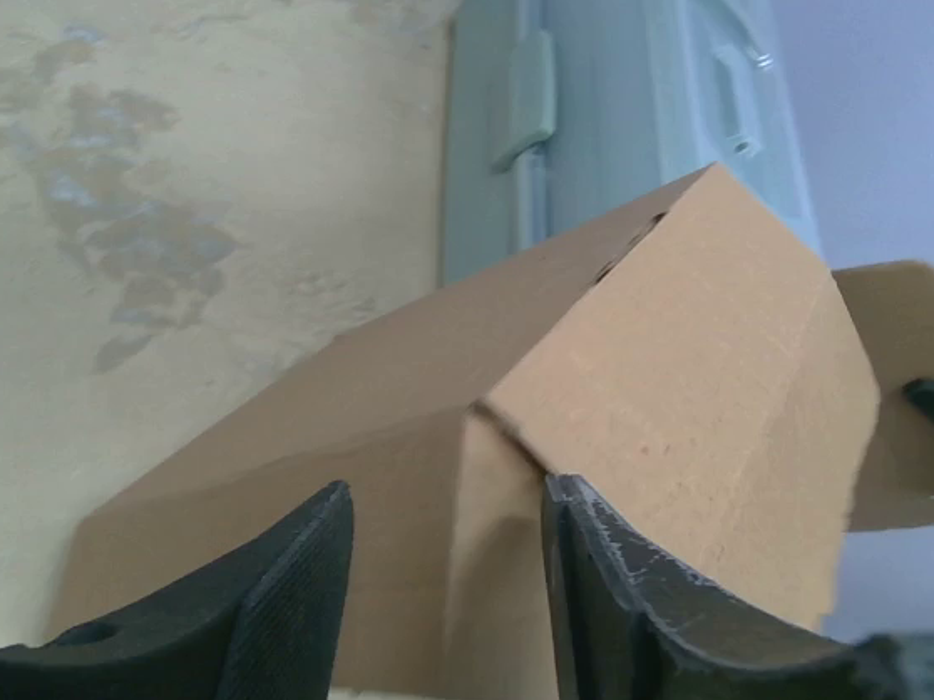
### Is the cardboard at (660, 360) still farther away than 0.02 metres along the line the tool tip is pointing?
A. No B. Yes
B

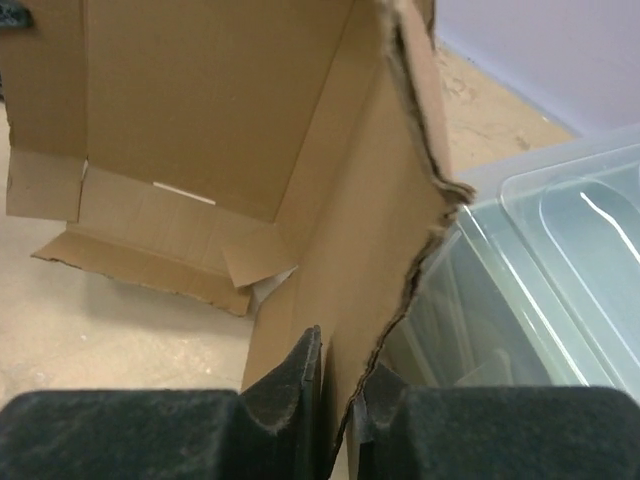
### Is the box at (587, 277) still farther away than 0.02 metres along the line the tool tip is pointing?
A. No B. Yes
B

